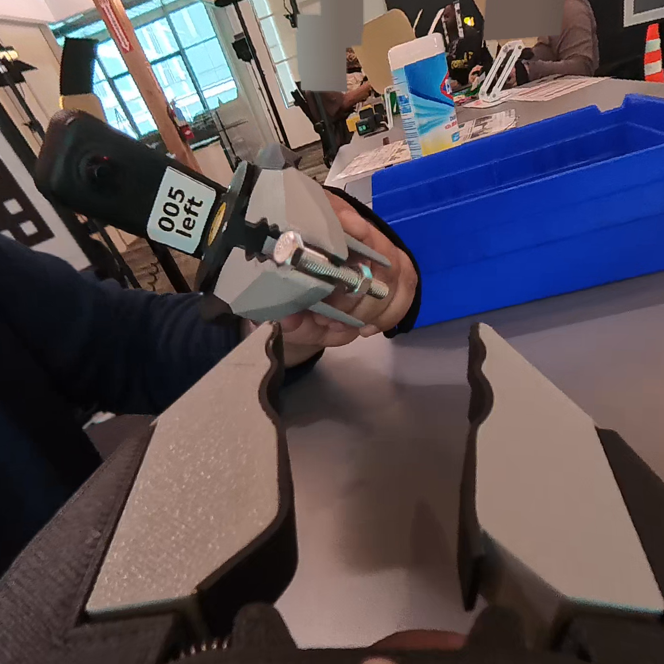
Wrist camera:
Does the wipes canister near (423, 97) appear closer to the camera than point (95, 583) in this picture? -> no
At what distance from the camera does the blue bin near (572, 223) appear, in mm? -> 339 mm
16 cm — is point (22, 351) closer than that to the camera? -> no
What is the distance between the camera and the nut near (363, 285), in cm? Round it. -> 15 cm
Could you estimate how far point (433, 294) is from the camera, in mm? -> 389 mm
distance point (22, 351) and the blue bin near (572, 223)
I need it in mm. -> 442 mm
